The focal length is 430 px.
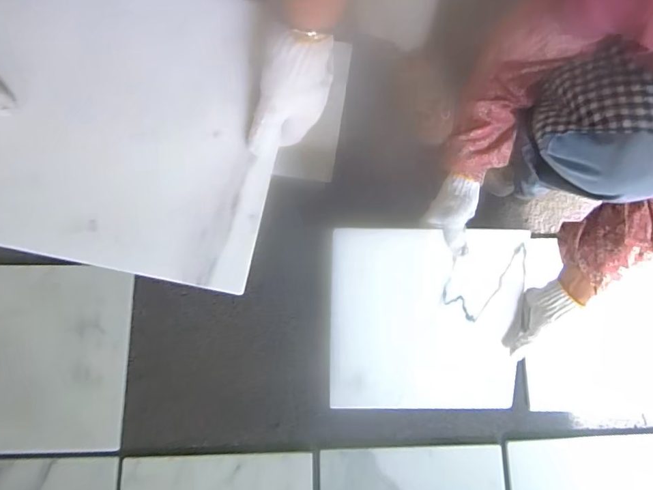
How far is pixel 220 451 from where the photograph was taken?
27.36 inches

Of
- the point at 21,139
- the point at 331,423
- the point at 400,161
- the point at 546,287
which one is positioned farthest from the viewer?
the point at 400,161

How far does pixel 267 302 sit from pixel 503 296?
394 millimetres

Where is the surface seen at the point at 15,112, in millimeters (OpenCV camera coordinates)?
(-306, -130, 423)

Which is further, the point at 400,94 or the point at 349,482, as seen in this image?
the point at 400,94

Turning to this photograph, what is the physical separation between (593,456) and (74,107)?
904 millimetres

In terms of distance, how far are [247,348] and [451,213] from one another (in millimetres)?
408

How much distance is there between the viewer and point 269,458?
26.96 inches

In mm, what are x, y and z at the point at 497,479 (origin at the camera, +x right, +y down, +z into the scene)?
(277, 380, 690)

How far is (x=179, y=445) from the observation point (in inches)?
27.43

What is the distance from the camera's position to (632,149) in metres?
0.444

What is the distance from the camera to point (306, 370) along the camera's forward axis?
0.741 meters

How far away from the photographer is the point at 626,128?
1.477 feet

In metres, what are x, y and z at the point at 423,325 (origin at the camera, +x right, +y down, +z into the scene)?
(0.157, 0.131, 0.688)

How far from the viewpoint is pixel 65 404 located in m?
0.693

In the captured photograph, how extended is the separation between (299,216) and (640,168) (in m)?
0.530

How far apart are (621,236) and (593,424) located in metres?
0.346

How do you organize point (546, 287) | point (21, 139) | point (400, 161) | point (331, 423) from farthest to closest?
point (400, 161) → point (331, 423) → point (546, 287) → point (21, 139)

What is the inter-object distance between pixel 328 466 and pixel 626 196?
56.9 centimetres

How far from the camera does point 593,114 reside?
0.481 m

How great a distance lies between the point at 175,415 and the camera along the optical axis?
0.710 meters
